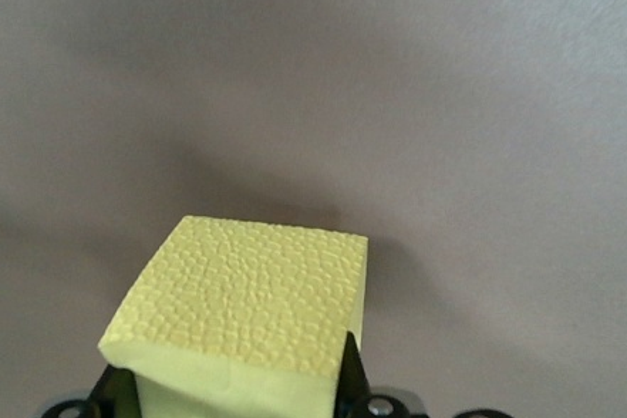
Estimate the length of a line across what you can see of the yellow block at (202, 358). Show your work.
Actual size ≈ 5.5 cm
Endpoints: (102, 351), (339, 368)
Size in the image = √((339 - 102)² + (368 - 351)²) = 238 px
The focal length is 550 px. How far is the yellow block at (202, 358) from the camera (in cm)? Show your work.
Depth = focal length × actual size / size in the image = 550 × 5.5 / 238 = 12.7 cm
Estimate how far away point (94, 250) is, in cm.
21.4
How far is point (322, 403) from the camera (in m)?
0.117
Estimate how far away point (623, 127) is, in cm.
15.7
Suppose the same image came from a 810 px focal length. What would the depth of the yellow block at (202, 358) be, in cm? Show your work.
Depth = focal length × actual size / size in the image = 810 × 5.5 / 238 = 18.7 cm
